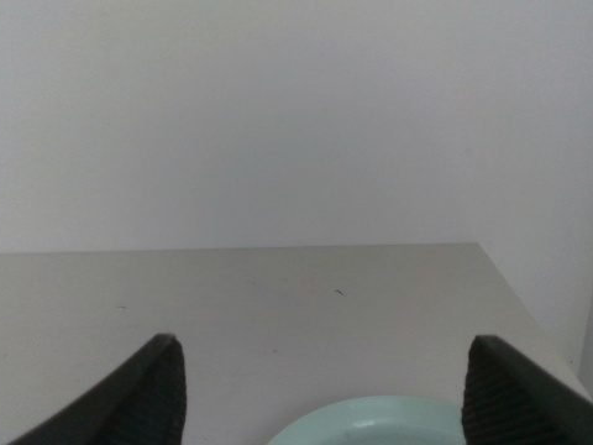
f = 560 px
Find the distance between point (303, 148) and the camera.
The depth is 0.632 m.
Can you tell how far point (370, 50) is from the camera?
0.592 m.
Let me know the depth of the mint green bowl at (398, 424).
Its depth is about 0.365 m.
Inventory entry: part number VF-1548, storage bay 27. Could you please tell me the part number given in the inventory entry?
The part number is VF-1548.
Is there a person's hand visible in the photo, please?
No, there isn't.
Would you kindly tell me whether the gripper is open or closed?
The gripper is open.
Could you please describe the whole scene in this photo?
The photo looks across a plain, light-coloured surface with a few small dark marks, with pale walls behind it. A round, pale green item is partly visible at the bottom edge. Two dark gripper fingers reach in from the lower left and lower right corners.
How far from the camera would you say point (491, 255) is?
Point (491, 255) sits about 0.677 m away.
